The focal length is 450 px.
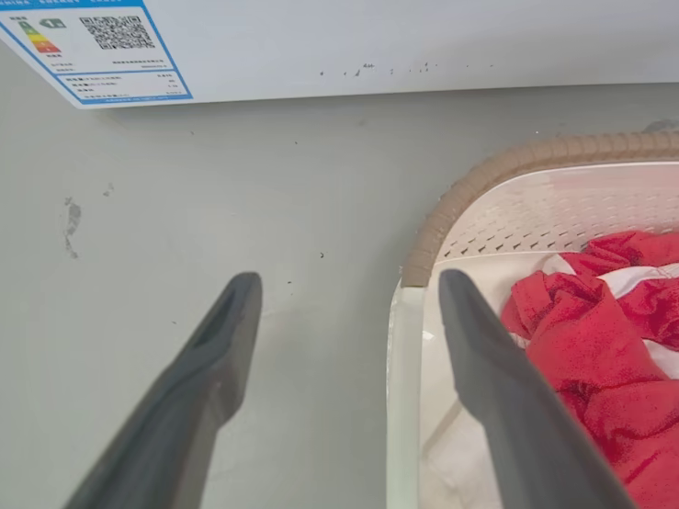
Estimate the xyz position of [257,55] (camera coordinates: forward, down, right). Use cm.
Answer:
(27.7, -12.2, -5.0)

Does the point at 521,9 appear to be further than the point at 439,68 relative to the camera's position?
No

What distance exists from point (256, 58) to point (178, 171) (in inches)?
4.33

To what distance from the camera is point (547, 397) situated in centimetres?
6.4

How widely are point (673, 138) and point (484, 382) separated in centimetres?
19.2

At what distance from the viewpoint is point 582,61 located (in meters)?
0.294

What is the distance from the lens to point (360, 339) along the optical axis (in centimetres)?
30.7

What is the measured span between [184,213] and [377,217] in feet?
0.466

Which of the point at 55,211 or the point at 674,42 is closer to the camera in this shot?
the point at 674,42

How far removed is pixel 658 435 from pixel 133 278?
0.333m

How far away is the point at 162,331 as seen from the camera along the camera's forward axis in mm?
320

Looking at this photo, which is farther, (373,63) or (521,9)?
(373,63)

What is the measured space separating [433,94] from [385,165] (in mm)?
70

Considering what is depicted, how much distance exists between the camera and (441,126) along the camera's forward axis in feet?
1.139

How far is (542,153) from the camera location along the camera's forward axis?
0.624 feet

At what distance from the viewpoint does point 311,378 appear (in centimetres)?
30.6

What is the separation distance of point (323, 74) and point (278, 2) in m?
0.071

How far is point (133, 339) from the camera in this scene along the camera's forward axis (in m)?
0.320

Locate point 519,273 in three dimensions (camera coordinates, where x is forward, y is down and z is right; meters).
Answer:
(0.318, 0.013, 0.129)

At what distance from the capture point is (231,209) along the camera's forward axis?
0.338 meters

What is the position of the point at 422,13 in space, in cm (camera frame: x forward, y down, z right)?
(24.5, -13.3, 4.6)
